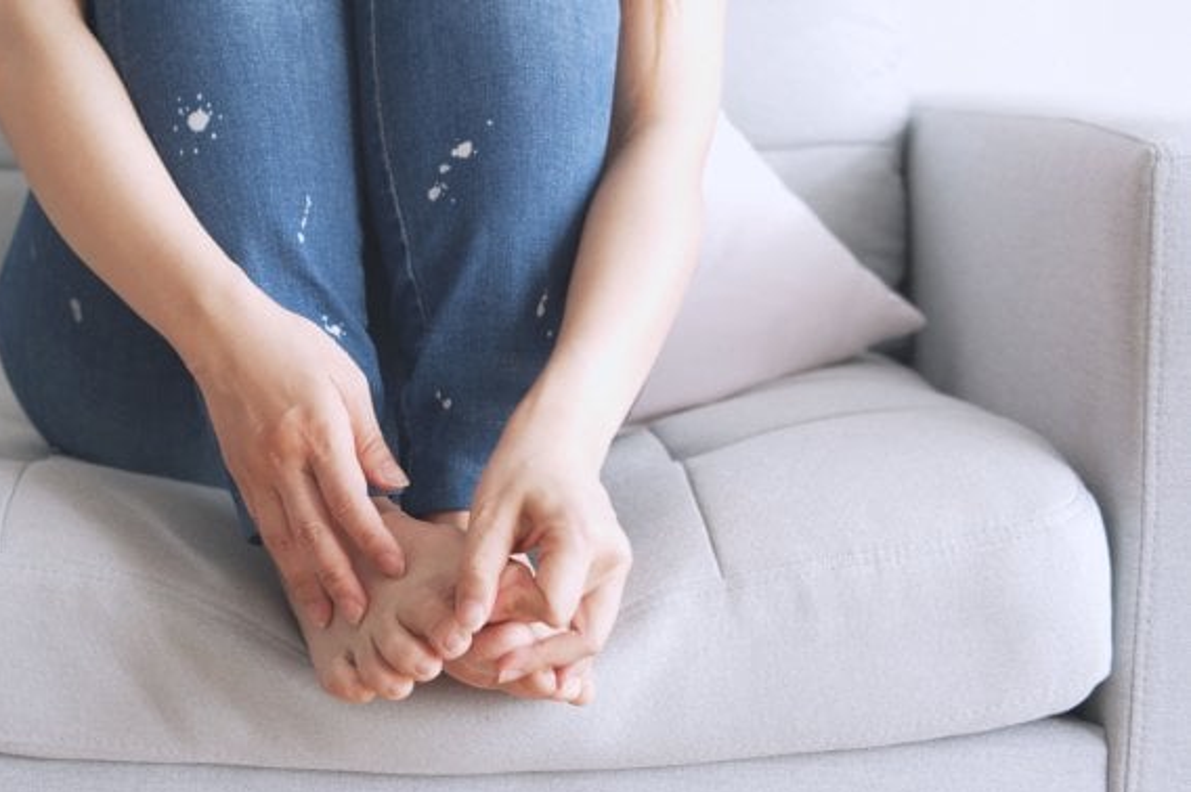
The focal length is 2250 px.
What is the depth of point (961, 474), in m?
1.267
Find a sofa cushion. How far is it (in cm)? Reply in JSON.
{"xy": [204, 648], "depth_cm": 123.4}
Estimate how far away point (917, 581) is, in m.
1.225
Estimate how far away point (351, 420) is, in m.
1.177
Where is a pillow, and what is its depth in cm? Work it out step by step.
Pixel: (764, 292)
Endpoints: (644, 424), (806, 206)
Size in the image = √((806 - 644)² + (424 - 206)²) = 272 px
Physical size ≈ 19.2 cm
Depth = focal length × physical size / size in the image = 2250 × 19.2 / 272 = 158.8 cm
